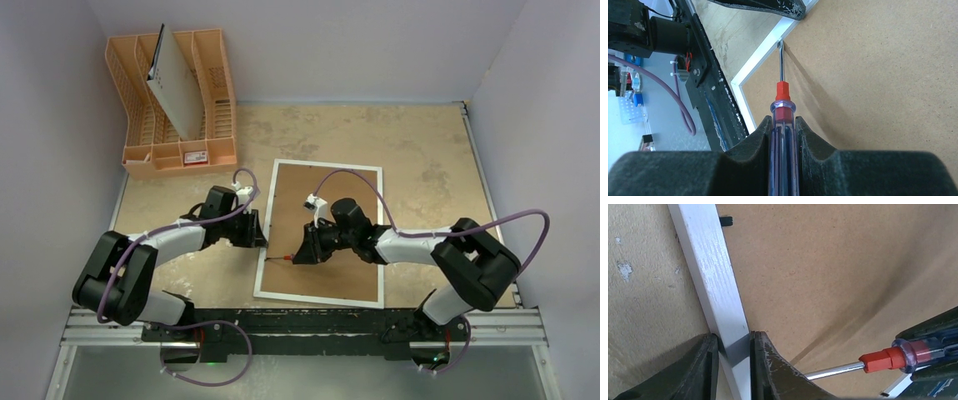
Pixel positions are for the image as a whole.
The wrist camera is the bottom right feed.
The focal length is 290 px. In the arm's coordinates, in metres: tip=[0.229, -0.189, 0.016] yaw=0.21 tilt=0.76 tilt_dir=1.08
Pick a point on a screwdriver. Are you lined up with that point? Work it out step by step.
Screwdriver: at (924, 353)
Spot straight below the gripper: (735, 337)
Offset right in the image ≈ 0.101 m
Offset up in the image ≈ -0.016 m
Image right, in the arm's axes = (cos(yaw), sin(yaw)) = (cos(0.21), sin(0.21)) = (0.978, 0.208)
Image up, in the arm's axes = (-sin(yaw), cos(yaw)) = (-0.208, 0.978)
Move = offset right × image right + offset up × image up = 0.101 × (0.978, 0.208) + (-0.016) × (-0.208, 0.978) = (0.102, 0.005) m
Target = tip + move = (0.229, -0.189) + (0.102, 0.005) = (0.331, -0.184) m
Distance to move = √(0.102² + 0.005²) = 0.102 m
Lined up (within 0.02 m)? 0.102 ≥ 0.02, so no
